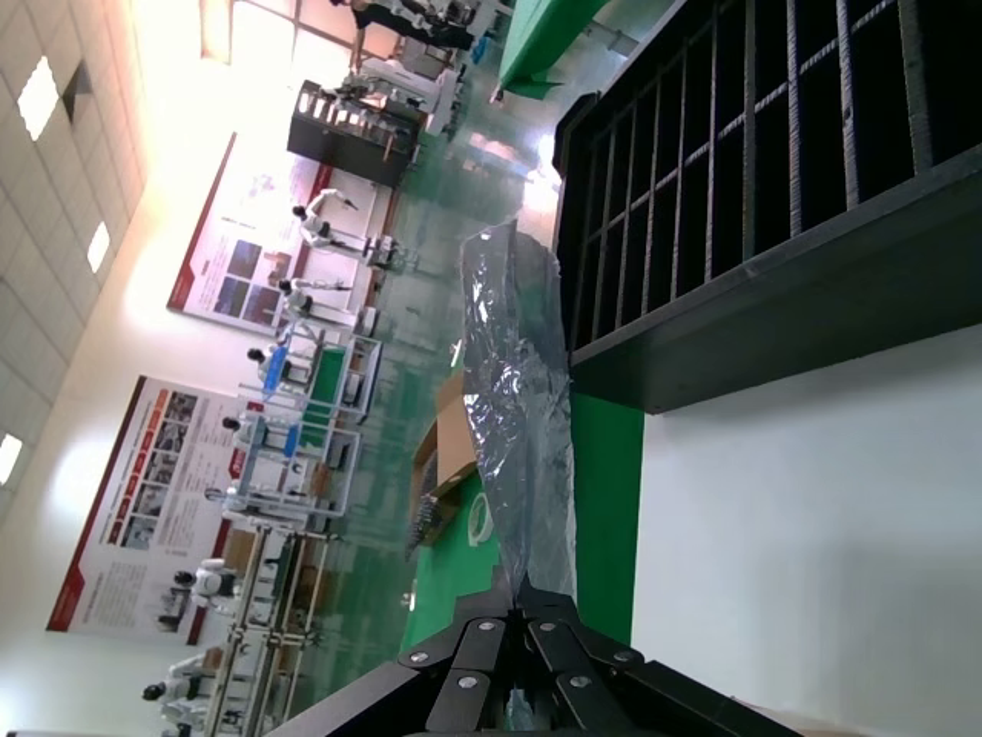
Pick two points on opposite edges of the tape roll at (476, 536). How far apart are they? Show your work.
Physical span ~ 8.9 cm
Opposite edges: (481, 493), (481, 542)
Apparent span = 542 - 493 = 49 px
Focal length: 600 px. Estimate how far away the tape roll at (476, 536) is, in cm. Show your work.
Distance = focal length * physical span / apparent span = 600 * 8.9 / 49 = 109.0 cm
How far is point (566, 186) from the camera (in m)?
0.675
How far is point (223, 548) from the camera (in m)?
6.901
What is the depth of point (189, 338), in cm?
723.6
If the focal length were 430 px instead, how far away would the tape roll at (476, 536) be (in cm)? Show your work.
Distance = focal length * physical span / apparent span = 430 * 8.9 / 49 = 78.1 cm
